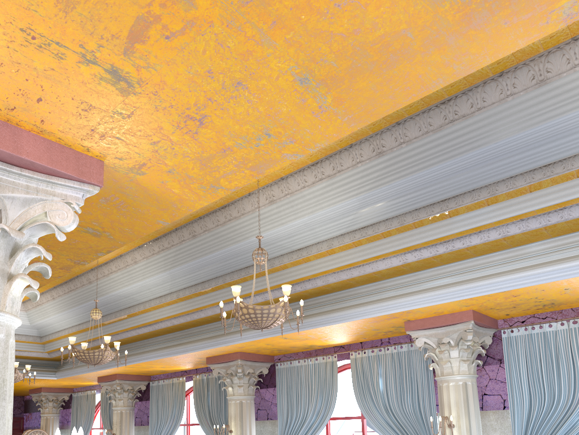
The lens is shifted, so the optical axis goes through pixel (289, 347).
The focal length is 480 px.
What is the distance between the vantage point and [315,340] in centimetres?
887

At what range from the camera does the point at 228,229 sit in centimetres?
723

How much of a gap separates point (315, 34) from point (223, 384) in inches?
395

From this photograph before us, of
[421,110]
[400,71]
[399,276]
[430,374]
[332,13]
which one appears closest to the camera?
[332,13]

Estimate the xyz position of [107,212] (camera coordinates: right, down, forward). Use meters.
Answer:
(-1.26, -0.93, 3.33)

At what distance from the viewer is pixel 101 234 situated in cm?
371

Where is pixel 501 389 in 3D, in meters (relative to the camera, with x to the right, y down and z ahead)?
(3.26, 0.65, 7.45)

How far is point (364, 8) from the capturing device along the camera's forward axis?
1.76m

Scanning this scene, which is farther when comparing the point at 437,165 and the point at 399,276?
the point at 399,276

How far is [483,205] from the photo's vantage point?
541cm

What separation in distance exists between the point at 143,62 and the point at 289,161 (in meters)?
0.99

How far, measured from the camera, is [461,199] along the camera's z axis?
5.48 metres

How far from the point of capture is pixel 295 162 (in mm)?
5975

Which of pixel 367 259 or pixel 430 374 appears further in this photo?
pixel 430 374

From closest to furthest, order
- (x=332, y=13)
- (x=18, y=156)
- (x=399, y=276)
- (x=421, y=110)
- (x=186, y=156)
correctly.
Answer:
(x=332, y=13) < (x=18, y=156) < (x=186, y=156) < (x=421, y=110) < (x=399, y=276)

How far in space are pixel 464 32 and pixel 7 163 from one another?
2.17 metres

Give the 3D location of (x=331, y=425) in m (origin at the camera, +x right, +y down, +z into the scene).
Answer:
(0.87, 1.61, 10.12)

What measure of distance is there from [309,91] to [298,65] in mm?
170

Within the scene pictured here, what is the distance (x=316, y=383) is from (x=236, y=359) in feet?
5.61

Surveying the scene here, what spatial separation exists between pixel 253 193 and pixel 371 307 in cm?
229

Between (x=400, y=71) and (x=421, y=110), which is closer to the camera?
(x=400, y=71)

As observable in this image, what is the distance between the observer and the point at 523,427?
7.07 metres

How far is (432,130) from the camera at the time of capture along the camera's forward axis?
5.08 metres
